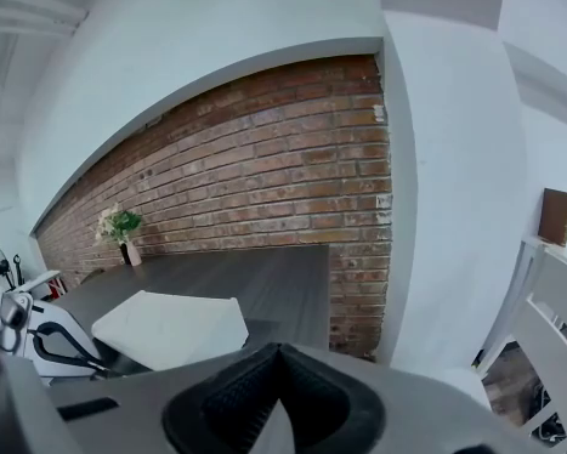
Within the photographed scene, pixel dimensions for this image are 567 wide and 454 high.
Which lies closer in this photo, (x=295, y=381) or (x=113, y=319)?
(x=295, y=381)

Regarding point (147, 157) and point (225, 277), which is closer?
point (225, 277)

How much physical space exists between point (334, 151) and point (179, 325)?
660mm

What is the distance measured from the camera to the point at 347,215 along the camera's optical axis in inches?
25.94

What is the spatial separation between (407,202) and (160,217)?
107.9 centimetres

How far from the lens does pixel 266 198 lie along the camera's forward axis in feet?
2.347

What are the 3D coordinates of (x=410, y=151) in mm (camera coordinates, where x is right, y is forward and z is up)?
(337, 426, 211)

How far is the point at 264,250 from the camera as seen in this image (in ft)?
2.363

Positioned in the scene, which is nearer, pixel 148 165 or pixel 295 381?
pixel 295 381

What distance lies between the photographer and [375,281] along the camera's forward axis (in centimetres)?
68.8

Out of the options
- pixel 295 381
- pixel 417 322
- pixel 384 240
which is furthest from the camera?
pixel 384 240

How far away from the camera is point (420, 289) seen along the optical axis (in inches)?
18.08

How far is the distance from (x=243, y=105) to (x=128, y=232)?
0.811 metres

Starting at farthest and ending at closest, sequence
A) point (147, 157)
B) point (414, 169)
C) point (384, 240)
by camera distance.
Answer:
point (147, 157) → point (384, 240) → point (414, 169)

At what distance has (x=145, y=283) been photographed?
21.72 inches

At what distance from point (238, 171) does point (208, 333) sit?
63.7cm

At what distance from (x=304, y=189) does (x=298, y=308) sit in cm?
45.2

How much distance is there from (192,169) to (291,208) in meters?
0.476

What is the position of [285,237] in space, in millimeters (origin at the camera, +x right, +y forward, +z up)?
(10, 734, -41)

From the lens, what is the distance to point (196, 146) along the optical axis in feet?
2.391

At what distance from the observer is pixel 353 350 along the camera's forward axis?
790 mm

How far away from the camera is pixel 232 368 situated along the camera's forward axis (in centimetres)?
6.1

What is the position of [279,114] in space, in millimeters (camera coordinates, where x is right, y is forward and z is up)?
(-11, 630, 411)
